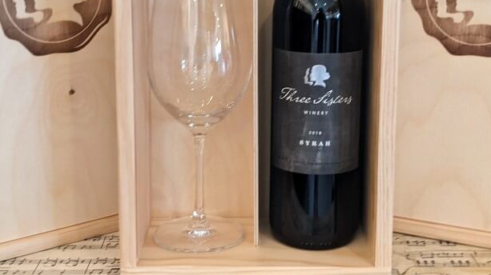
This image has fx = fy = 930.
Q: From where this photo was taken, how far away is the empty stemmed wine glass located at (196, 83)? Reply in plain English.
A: Measured from the camera, the empty stemmed wine glass located at (196, 83) is 28.7 inches away.
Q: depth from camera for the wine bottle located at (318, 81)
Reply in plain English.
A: The depth at the wine bottle located at (318, 81) is 28.0 inches.
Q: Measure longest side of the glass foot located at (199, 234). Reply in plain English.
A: The estimate for the length of the glass foot located at (199, 234) is 2.9 inches.
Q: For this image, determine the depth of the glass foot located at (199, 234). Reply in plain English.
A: The glass foot located at (199, 234) sits 30.2 inches from the camera.
